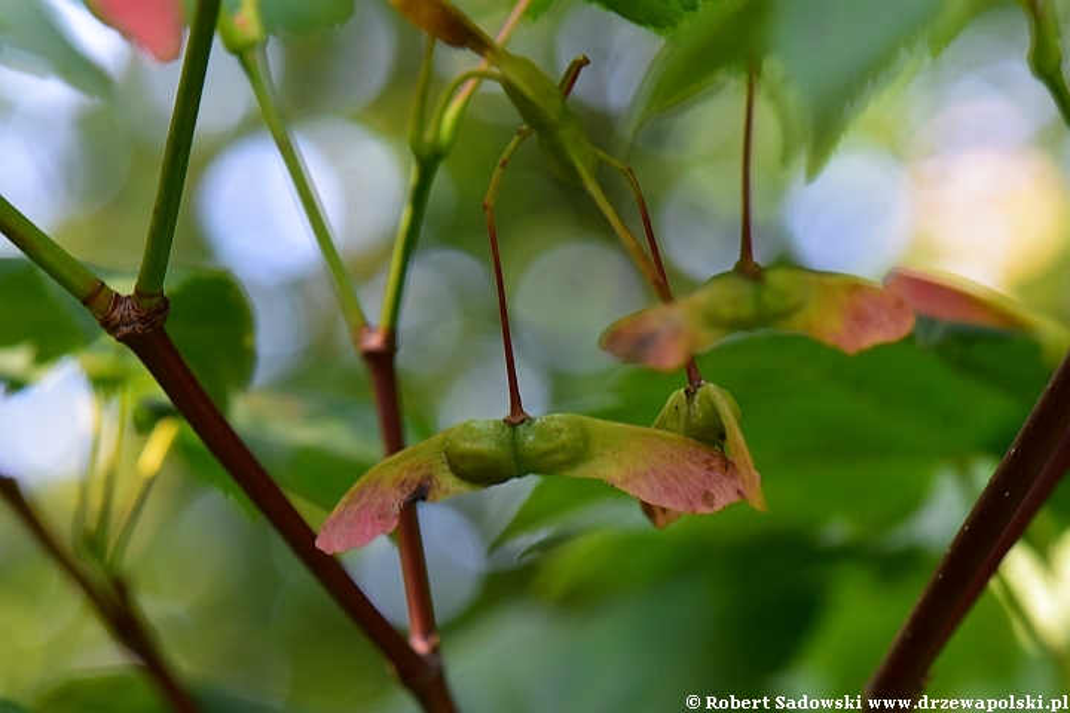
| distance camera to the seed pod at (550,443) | 5 inches |
